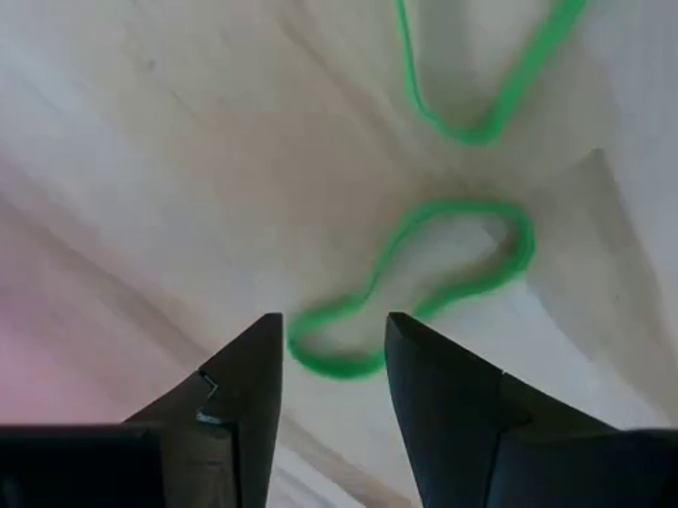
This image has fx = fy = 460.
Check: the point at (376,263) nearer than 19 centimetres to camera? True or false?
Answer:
True
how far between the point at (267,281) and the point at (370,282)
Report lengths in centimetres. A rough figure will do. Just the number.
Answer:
3
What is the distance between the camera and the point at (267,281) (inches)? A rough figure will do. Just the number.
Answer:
5
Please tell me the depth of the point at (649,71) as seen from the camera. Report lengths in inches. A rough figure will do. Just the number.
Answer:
4
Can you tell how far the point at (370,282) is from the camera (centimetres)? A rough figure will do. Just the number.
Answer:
12
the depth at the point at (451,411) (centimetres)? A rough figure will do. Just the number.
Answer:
7
